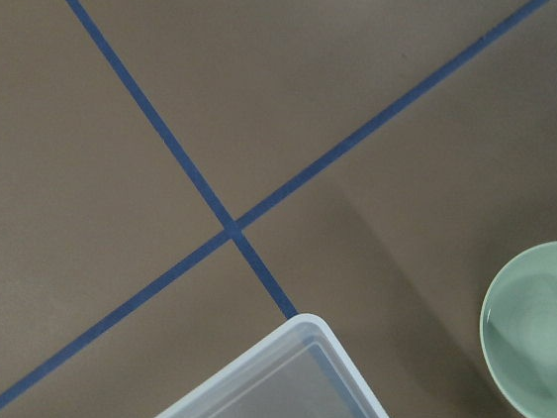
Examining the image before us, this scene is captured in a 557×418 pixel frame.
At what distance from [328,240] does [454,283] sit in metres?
0.099

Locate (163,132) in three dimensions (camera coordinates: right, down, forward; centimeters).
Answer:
(-10.1, -6.7, 40.6)

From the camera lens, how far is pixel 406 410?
32.5 cm

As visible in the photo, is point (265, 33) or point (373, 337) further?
point (265, 33)

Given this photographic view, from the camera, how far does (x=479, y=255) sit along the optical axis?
0.343m

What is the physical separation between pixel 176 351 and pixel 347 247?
0.156m

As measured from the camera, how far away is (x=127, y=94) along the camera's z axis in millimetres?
420

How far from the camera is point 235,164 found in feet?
1.276

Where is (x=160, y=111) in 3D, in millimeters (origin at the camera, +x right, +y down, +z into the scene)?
(-105, -87, 411)

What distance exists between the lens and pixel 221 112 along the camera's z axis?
1.320 ft

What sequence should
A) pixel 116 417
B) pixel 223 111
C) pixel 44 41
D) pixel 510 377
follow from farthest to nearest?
1. pixel 44 41
2. pixel 223 111
3. pixel 116 417
4. pixel 510 377

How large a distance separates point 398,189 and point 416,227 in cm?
3.3

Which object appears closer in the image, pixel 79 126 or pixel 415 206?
pixel 415 206

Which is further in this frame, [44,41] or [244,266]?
[44,41]

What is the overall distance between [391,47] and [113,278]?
0.305 meters

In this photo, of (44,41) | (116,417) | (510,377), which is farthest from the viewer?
(44,41)

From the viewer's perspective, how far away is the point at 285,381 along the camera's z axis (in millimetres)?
341

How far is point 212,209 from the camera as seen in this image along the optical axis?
1.256ft

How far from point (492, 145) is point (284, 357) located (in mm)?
231

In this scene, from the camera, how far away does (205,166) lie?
392 mm

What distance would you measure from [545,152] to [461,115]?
6.9cm

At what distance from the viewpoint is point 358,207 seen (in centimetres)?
36.5

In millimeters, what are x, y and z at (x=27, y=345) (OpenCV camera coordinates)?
(-204, 111, 378)
